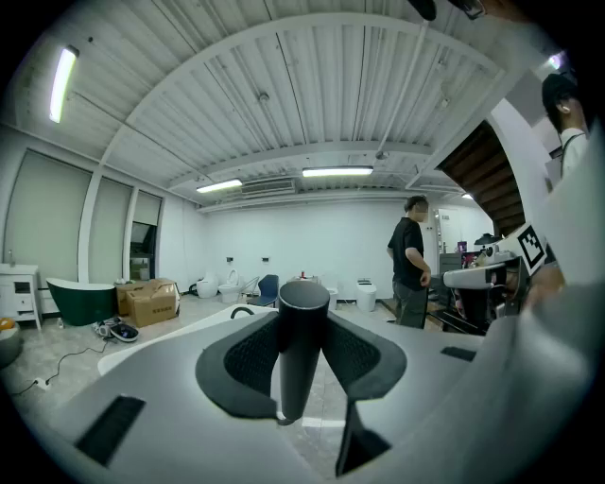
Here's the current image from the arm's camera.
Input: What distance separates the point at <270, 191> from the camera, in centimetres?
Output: 311.0 centimetres.
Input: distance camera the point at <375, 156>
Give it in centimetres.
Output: 167.8 centimetres.
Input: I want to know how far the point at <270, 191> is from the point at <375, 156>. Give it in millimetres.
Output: 2243 millimetres.
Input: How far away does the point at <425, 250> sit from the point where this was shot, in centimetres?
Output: 292.4 centimetres.
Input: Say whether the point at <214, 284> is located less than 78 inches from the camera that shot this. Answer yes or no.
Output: No.
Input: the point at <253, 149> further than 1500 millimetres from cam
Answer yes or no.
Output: Yes.
